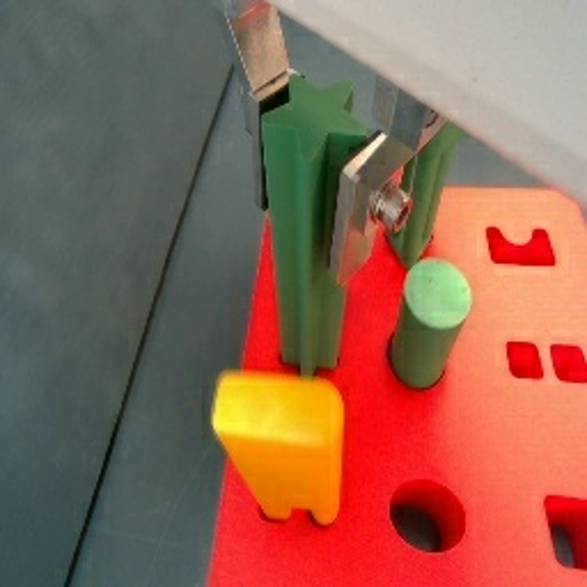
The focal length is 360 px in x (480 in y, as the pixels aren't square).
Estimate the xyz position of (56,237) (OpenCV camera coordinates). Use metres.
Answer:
(-0.179, -0.034, 0.276)

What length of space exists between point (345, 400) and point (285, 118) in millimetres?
132

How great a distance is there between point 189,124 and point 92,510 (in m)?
0.297

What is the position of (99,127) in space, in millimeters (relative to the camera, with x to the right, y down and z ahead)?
(-169, -115, 323)

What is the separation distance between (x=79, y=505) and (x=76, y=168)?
0.199 m

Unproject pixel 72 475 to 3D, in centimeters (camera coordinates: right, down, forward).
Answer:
(-14.9, 9.4, 24.7)

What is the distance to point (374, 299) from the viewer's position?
0.786 feet

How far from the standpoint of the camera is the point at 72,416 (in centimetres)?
25.5

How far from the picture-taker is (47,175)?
281mm

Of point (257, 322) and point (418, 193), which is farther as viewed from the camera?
point (257, 322)

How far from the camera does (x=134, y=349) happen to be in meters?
0.300

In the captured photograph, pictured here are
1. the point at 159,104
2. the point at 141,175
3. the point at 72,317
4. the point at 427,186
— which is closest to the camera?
the point at 427,186

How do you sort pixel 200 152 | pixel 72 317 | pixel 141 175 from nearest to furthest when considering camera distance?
pixel 72 317, pixel 141 175, pixel 200 152

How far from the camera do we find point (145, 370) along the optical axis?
0.981ft

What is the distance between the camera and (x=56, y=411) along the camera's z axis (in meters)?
0.249

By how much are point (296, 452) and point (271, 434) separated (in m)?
0.012

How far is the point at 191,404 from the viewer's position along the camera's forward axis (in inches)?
11.09

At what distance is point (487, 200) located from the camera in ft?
0.903

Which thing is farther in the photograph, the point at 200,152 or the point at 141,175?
the point at 200,152

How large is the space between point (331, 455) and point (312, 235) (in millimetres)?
64

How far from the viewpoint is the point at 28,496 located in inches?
8.95

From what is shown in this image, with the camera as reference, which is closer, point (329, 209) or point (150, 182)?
point (329, 209)
